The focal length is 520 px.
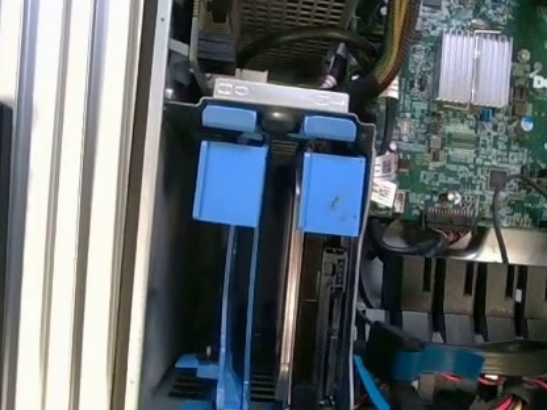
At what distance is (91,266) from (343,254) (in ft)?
0.68

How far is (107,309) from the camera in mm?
331

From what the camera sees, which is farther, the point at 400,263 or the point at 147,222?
the point at 400,263

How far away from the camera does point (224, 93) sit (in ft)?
0.57

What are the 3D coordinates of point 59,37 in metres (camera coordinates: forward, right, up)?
(0.337, -0.131, 0.103)

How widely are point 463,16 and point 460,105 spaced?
0.06 metres

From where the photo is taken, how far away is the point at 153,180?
15.7cm

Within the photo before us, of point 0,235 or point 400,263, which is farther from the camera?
point 0,235

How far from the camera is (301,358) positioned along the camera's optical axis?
17.8 cm

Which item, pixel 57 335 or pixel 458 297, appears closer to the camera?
pixel 458 297

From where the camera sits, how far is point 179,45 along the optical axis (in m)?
0.18

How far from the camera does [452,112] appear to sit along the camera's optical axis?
315 mm

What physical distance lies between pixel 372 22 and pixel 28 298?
0.27m

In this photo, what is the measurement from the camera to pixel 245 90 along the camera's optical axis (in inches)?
6.84

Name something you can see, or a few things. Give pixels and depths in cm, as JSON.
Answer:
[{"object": "silver-grey metal disk", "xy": [320, 302], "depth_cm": 17.7}]

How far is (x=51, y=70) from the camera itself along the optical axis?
33.5 cm

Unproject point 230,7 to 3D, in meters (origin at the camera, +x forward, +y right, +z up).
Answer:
(0.211, -0.016, 0.078)

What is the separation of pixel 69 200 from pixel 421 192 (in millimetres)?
218
